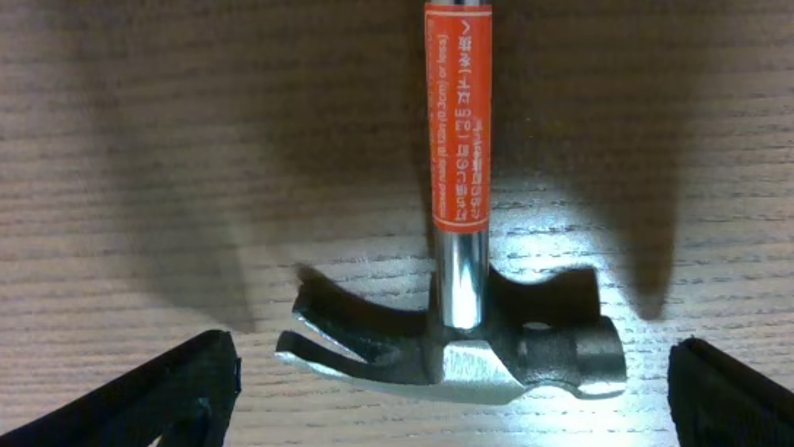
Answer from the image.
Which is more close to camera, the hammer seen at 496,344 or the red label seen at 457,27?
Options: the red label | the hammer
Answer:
the red label
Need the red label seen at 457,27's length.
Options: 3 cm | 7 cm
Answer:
3 cm
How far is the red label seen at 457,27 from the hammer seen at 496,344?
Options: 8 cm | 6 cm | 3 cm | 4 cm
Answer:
6 cm
